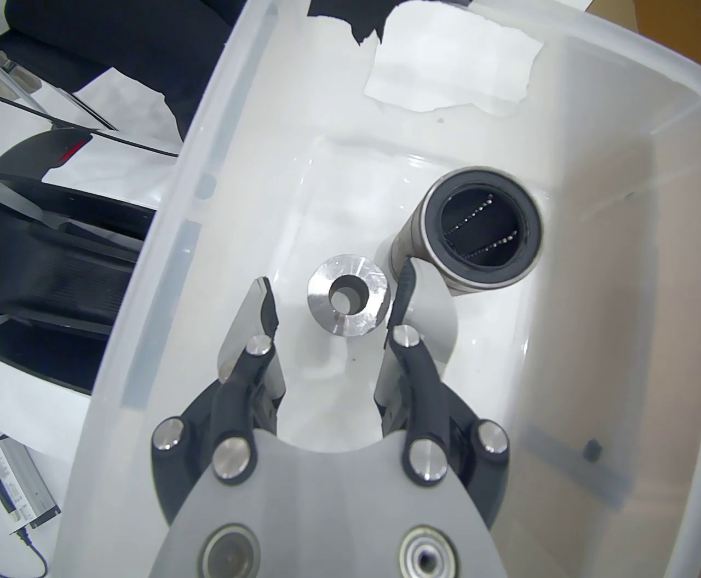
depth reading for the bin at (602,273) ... 5.0 in.
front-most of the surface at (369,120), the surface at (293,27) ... The surface at (293,27).
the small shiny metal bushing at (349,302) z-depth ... 4.9 in.
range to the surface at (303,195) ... 7.0 in.
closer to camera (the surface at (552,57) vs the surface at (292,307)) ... The surface at (552,57).
